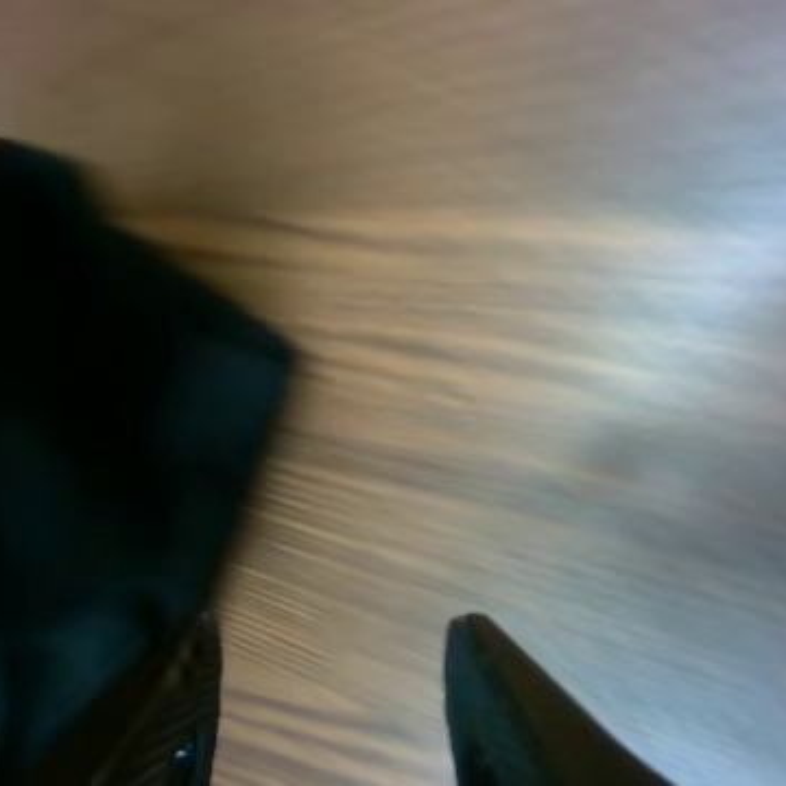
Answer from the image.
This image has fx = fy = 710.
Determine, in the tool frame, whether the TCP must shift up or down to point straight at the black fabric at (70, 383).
down

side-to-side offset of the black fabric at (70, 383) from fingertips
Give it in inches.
4.0 inches to the left

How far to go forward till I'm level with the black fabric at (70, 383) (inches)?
7.1 inches

